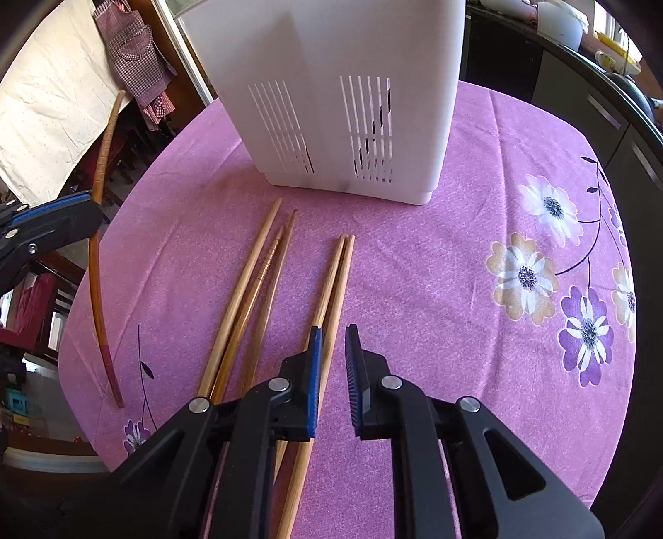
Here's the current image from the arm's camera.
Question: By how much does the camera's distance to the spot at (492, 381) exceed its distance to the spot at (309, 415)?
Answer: around 4.2 centimetres

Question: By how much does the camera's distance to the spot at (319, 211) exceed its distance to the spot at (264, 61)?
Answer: around 8.9 centimetres

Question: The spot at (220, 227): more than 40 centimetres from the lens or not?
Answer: no

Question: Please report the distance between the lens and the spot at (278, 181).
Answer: around 19.0 centimetres

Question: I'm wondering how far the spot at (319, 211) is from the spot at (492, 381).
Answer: around 15.8 centimetres

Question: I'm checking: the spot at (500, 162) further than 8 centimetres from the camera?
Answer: yes

